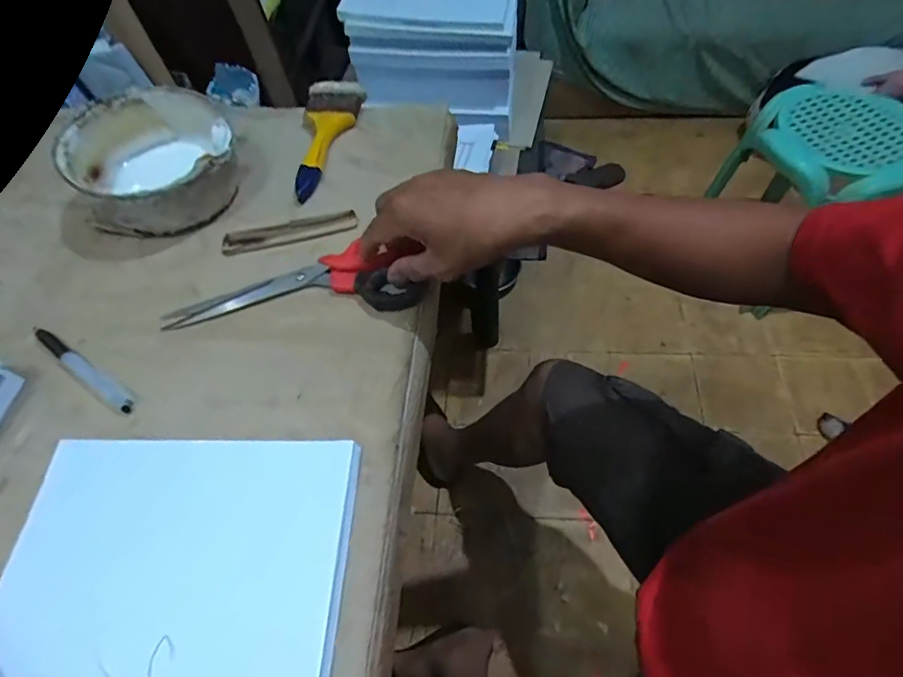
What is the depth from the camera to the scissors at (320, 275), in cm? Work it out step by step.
Edges: (161, 317), (424, 295)
Actual span parallel to the image plane ≈ 23.0 cm
Span in pixels = √((424 − 161)² + (317 − 295)²) = 264 px
Focal length ≈ 490 px
Distance from the camera = focal length × actual span / span in pixels = 490 × 23.0 / 264 = 42.7 cm
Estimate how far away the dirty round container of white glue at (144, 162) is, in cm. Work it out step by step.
Edges: (53, 163), (237, 164)
Actual span parallel to the image plane ≈ 18.0 cm
Span in pixels = √((237 − 53)² + (164 − 163)²) = 184 px
Distance from the camera = focal length × actual span / span in pixels = 490 × 18.0 / 184 = 47.9 cm
